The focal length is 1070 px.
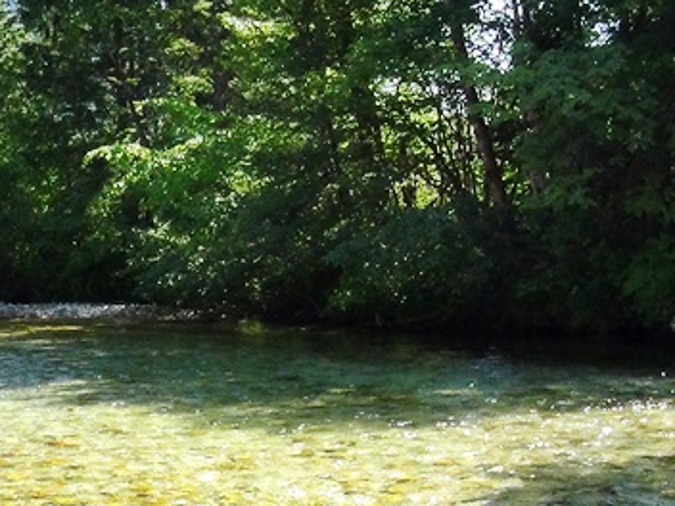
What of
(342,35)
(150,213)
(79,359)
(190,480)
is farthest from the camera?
(150,213)

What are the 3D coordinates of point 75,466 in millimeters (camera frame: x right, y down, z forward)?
(-2537, 2084, 10076)

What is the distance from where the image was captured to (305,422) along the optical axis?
12351 millimetres

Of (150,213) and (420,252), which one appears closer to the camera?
(420,252)

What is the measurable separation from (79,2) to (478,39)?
18136 millimetres

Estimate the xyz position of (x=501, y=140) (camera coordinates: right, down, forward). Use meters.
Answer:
(3.17, -2.22, 23.05)

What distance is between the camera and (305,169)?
24.4 metres

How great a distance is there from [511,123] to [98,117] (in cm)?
1852

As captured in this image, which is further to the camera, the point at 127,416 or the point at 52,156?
the point at 52,156

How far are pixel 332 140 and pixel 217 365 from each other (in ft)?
24.8

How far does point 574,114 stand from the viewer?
17742 millimetres

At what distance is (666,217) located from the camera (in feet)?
59.4

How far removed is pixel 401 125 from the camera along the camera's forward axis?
77.7 feet

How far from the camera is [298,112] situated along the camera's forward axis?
2398 centimetres

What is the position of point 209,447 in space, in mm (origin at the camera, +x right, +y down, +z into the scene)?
(-1316, 2018, 10962)

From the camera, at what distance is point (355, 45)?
844 inches

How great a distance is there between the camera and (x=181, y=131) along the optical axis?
29784 millimetres

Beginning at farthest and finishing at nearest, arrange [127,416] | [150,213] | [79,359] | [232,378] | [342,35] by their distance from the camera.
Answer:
[150,213], [342,35], [79,359], [232,378], [127,416]

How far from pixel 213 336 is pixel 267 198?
332 centimetres

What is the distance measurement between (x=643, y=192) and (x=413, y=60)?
501cm

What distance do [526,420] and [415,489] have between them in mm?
3416

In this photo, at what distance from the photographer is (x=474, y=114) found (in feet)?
68.1

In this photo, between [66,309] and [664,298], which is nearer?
[664,298]
